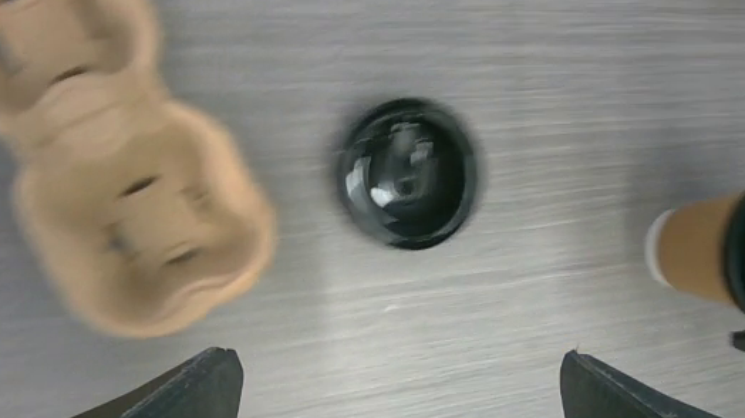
Q: Going 10 centimetres along the direction the fingers point: short of the brown pulp cup carrier near [144, 213] still?
A: yes
Q: distance left right from fingers to the brown pulp cup carrier near [144, 213]? Round it. Say it as you would aloud.
A: left by fourteen centimetres
Q: Estimate how much forward motion is left before the fingertips draw even with the black lid near [405, 167]. Round it. Say it as you would aloud.
A: twenty centimetres
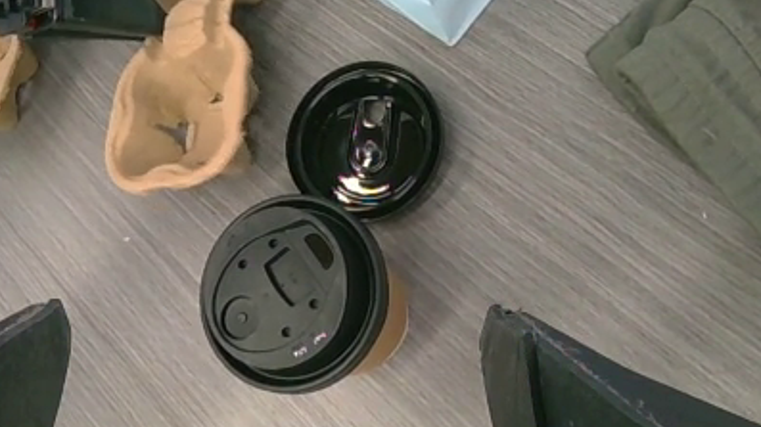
Q: distance left right from fingers to the black lid near [365, 142]? Round it. Say it as you would aloud.
A: right by four centimetres
Q: Estimate how much forward motion is left before the fingertips draw even with the black lid near [365, 142]. Round it. Say it as you would aloud.
A: twenty-three centimetres
